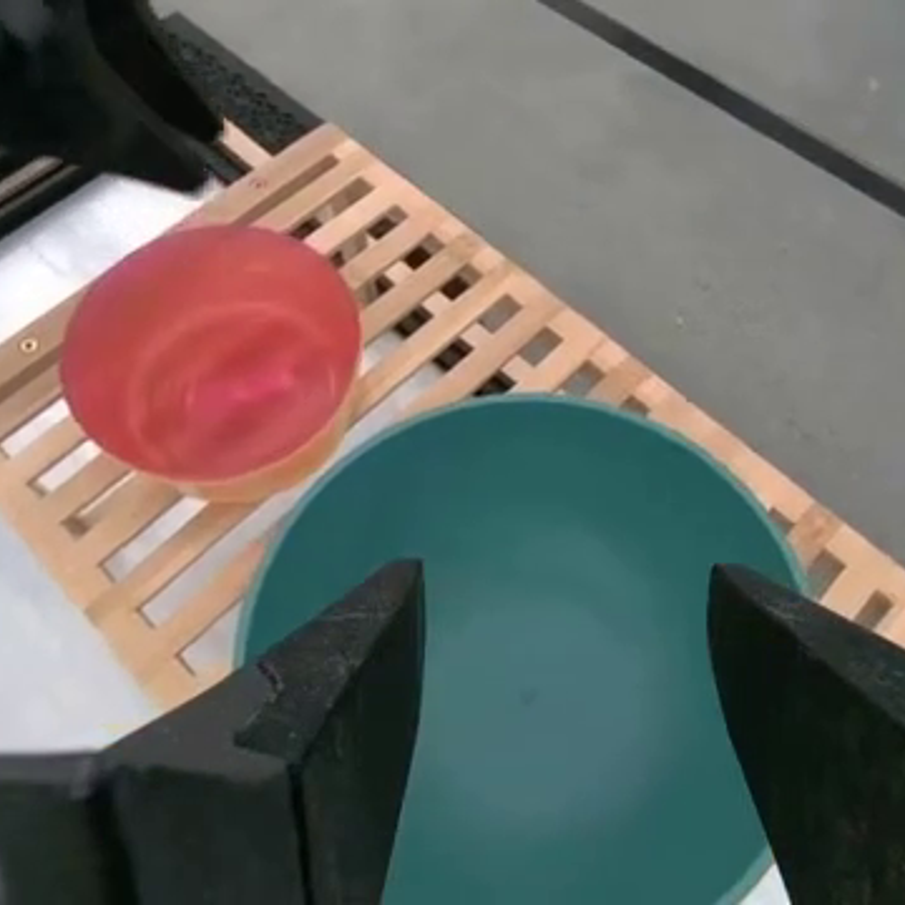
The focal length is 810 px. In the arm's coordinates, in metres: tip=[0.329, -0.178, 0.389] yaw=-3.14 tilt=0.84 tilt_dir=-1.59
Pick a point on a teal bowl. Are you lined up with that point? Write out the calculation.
Teal bowl: at (524, 592)
Spot straight below the gripper: (517, 751)
Error right in the picture ~ 0.002 m
Error up in the picture ~ 0.050 m
Picture right, in the arm's axes = (cos(yaw), sin(yaw)) = (cos(-3.14), sin(-3.14)) = (-1.000, -0.002)
Picture up, in the arm's axes = (-sin(yaw), cos(yaw)) = (0.002, -1.000)
Move = error right * picture right + error up * picture up = 0.002 * (-1.000, -0.002) + 0.050 * (0.002, -1.000) = (-0.002, -0.050) m
New position = tip + move = (0.329, -0.178) + (-0.002, -0.050) = (0.327, -0.228) m
Distance to move = sqrt((-0.002)**2 + (-0.050)**2) = 0.050 m
Lined up (within 0.02 m)? 0.050 >= 0.02, so no
